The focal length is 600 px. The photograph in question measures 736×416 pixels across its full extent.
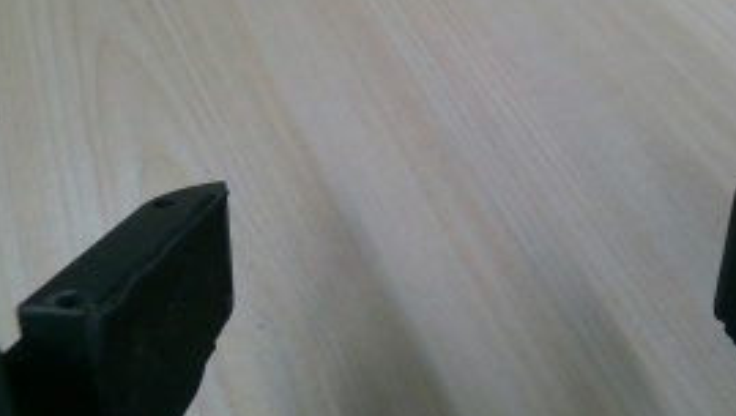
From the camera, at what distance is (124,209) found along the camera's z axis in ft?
0.502

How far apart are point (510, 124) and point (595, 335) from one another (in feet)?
0.177

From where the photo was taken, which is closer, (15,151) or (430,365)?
(430,365)

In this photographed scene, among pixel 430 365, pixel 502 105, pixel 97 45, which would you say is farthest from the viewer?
pixel 97 45

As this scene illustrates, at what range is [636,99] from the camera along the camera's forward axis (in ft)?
0.471

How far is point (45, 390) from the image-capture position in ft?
0.214

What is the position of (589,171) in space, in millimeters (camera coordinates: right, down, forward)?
(53, -9, 139)

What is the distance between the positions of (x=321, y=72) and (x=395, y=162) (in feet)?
0.114

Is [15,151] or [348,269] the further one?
[15,151]

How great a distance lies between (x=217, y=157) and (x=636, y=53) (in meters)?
0.112

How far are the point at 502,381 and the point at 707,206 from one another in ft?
0.204

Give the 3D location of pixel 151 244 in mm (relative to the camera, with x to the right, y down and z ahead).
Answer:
(-27, 4, 76)

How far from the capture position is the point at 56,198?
0.516ft

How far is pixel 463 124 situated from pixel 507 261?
0.037m

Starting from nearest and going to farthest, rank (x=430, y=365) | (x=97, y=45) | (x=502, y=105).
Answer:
(x=430, y=365), (x=502, y=105), (x=97, y=45)

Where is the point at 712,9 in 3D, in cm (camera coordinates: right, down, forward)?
(9.3, -5.4, 15.0)

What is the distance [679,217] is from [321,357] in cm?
8.6

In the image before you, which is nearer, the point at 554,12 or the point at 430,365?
the point at 430,365

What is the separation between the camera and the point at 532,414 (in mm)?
121

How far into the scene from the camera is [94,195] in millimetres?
156

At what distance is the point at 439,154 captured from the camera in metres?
0.146

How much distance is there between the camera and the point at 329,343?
0.133m

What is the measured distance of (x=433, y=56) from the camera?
15.7 centimetres
